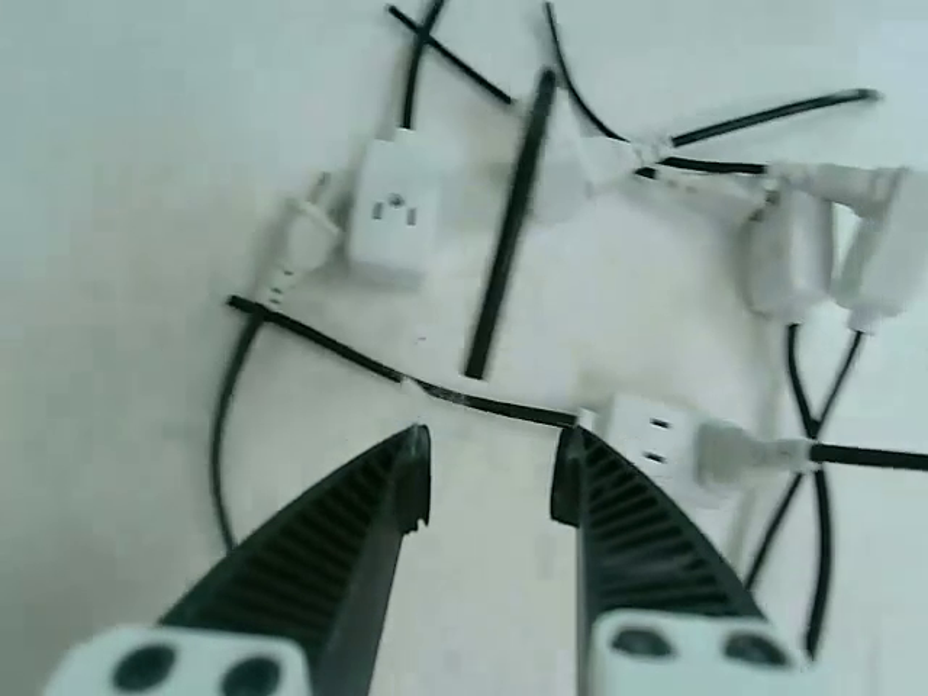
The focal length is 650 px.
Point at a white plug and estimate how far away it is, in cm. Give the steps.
Pixel: (790, 232)
Edge pixels: (787, 322), (791, 189)
Apparent size = √((791 − 787)² + (322 − 189)²) = 133 px
Physical size ≈ 5.0 cm
Depth = focal length × physical size / apparent size = 650 × 5.0 / 133 = 24.4 cm
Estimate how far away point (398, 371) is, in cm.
23.0
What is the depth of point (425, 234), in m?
0.22
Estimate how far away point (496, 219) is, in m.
0.25
